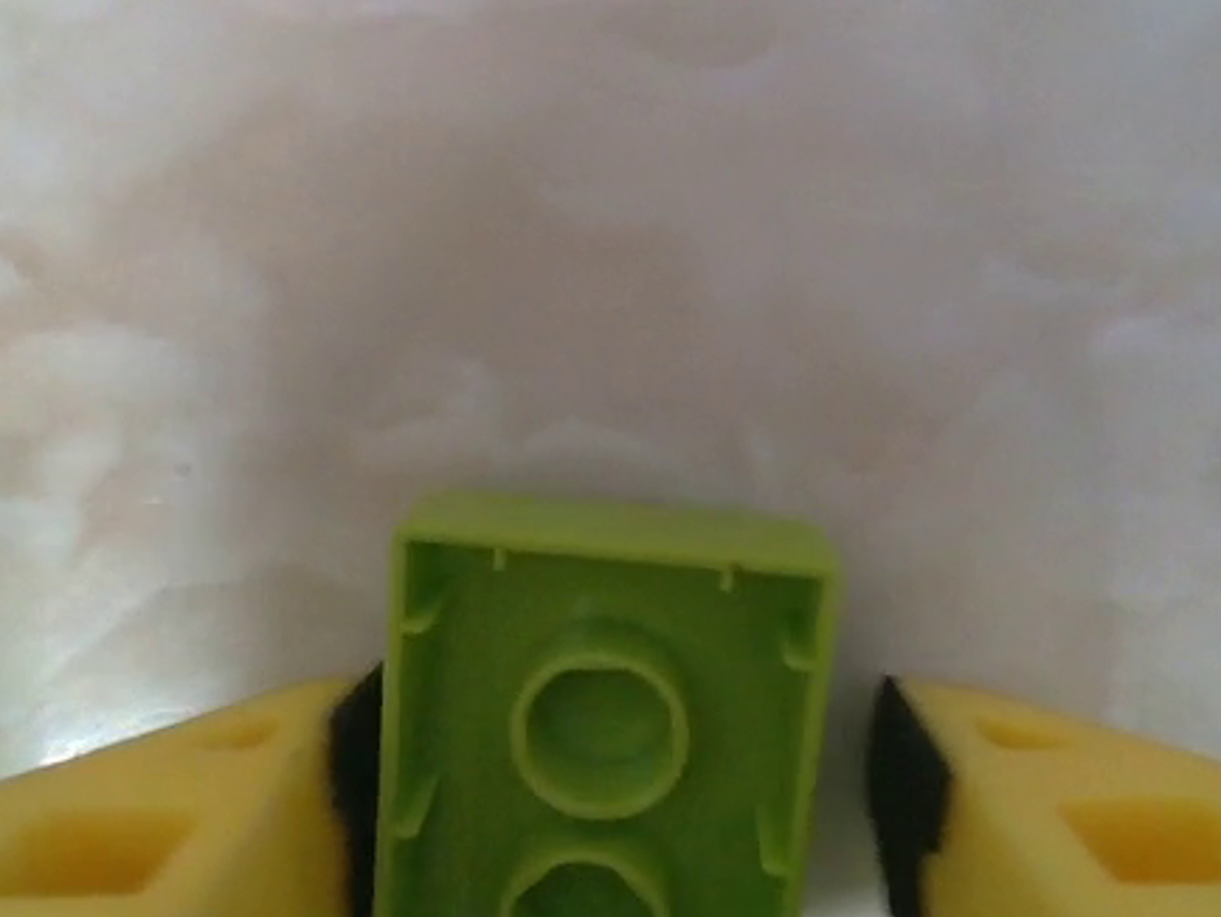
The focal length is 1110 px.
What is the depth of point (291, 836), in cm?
6.9
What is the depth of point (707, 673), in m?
0.086
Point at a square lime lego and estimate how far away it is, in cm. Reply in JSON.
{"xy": [609, 668], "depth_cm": 8.6}
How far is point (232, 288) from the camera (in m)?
0.091
